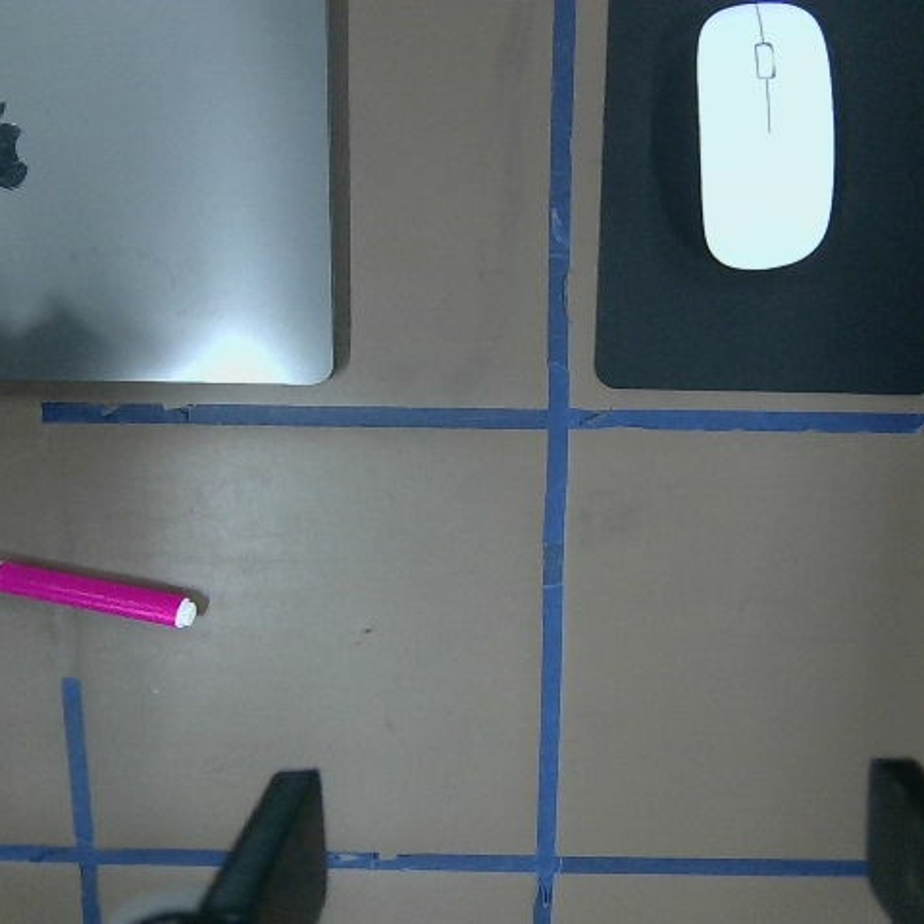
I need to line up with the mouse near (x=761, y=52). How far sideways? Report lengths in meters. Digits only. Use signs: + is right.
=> +0.089
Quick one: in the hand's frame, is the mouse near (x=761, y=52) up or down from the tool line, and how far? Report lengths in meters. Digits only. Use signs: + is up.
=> +0.206
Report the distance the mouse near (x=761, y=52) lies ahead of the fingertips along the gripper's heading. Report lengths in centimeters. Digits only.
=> 24.5
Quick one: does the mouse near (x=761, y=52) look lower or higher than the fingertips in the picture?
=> higher
